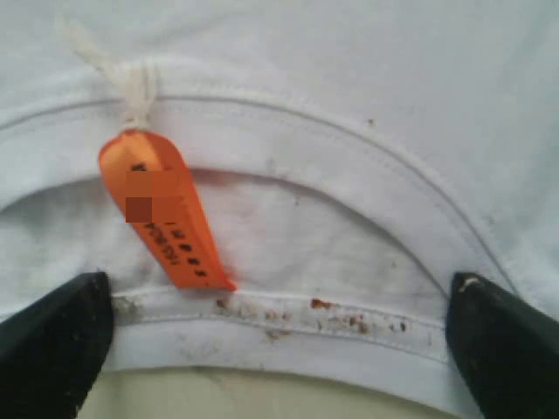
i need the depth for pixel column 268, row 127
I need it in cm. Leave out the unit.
11.0
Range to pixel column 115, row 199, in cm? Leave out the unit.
9.4
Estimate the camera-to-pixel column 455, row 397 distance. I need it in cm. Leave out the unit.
12.7
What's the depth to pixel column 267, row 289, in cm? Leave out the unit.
12.1
